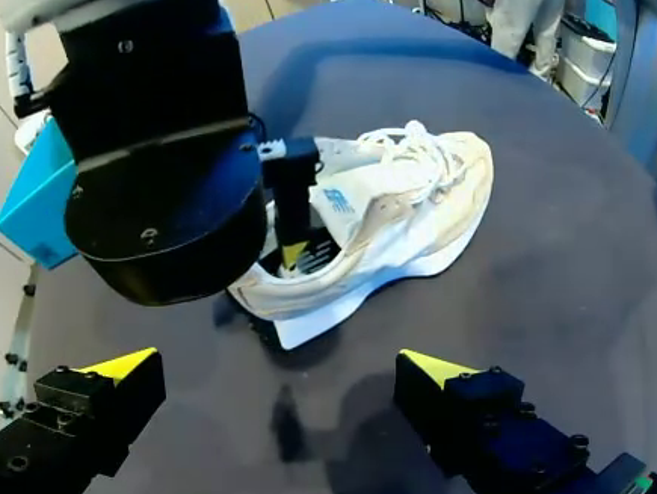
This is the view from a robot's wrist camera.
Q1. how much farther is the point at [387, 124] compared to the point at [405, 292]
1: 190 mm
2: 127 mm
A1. 2

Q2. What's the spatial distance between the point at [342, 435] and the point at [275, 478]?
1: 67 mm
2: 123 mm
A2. 1

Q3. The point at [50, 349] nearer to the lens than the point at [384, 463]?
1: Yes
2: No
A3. 2

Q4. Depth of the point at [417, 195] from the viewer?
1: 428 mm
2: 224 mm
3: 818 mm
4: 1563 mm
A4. 2

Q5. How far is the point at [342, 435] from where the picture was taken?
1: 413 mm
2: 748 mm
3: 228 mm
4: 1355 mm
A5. 3

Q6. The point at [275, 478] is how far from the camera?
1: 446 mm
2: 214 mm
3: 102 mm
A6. 2

